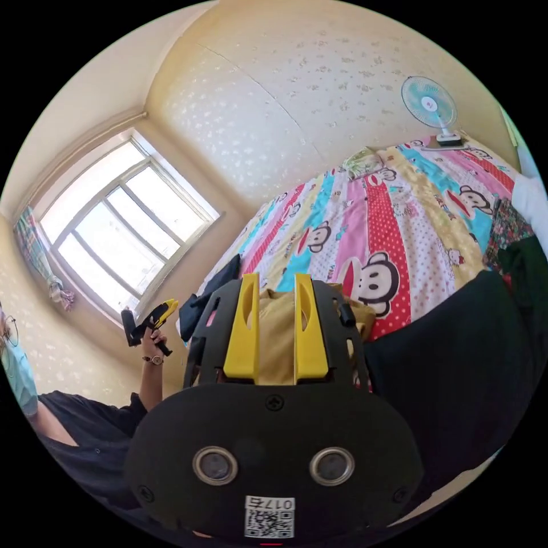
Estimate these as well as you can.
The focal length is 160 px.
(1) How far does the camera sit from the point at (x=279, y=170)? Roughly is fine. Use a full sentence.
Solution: From the viewpoint of this photo, the point at (x=279, y=170) is 151 cm away.
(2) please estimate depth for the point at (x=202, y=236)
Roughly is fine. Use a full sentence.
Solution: Seen from the camera, the point at (x=202, y=236) lies at a depth of 190 cm.
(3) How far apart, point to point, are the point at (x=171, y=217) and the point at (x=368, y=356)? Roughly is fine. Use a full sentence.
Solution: The Euclidean distance from the point at (x=171, y=217) to the point at (x=368, y=356) measures 244 cm.
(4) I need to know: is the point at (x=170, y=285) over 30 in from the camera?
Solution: Yep
